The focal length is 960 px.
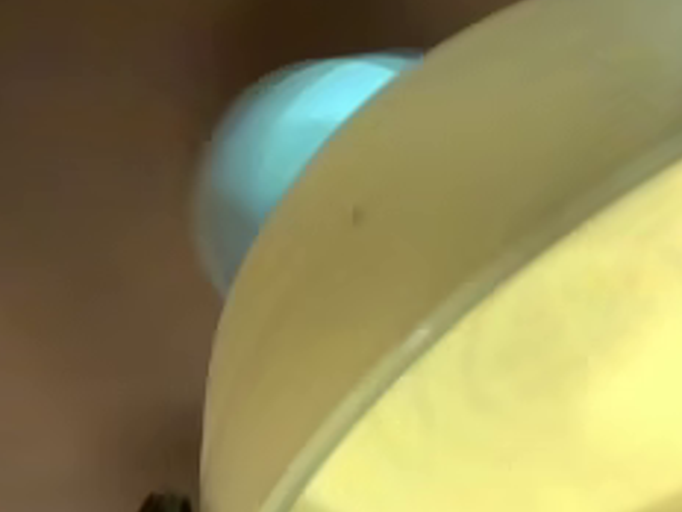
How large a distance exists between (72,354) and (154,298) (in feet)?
0.136

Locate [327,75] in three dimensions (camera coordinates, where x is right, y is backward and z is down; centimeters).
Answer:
(-0.7, -42.9, -8.1)

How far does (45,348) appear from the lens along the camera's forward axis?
15.05 inches

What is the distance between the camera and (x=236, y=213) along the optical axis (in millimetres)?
414

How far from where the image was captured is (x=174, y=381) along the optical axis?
0.401 m

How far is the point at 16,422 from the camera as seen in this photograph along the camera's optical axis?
1.234 feet

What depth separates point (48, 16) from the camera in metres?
0.389

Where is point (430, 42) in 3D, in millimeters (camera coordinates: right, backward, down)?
(41, -456, -101)

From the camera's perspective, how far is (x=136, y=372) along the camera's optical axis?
39.5 centimetres

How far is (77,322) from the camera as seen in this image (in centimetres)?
38.8

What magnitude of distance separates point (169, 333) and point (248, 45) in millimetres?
132

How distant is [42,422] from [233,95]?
161mm

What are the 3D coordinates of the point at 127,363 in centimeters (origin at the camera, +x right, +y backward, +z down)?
(-9.0, -39.4, 4.5)

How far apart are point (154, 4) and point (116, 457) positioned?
19.4 cm

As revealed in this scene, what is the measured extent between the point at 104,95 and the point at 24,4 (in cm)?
5.1

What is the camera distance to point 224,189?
413 millimetres

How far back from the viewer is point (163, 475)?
397 millimetres
